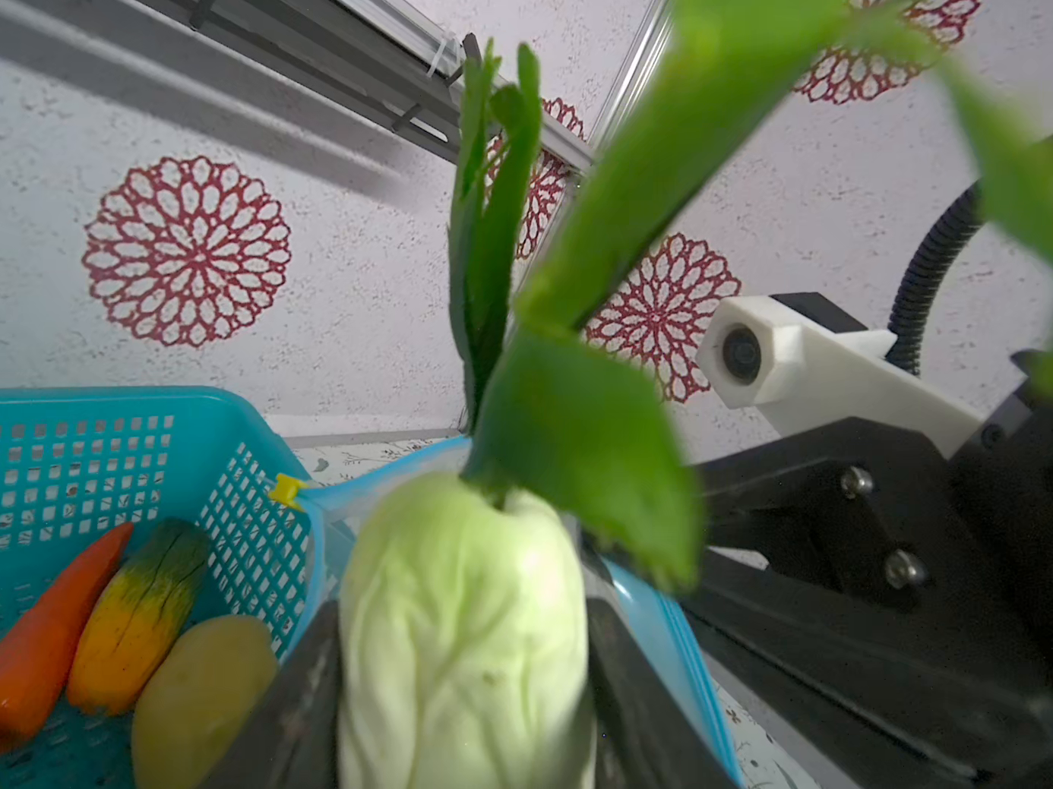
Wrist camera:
From this photo, how wide is the yellow-green vegetable at (137, 618)?
About 47 mm
Can you estimate how far the carrot at (42, 626) is from the yellow potato at (200, 698)?
About 95 mm
Work out how far the yellow-green vegetable at (137, 618) is from the camera's viewpoint.
About 283 mm
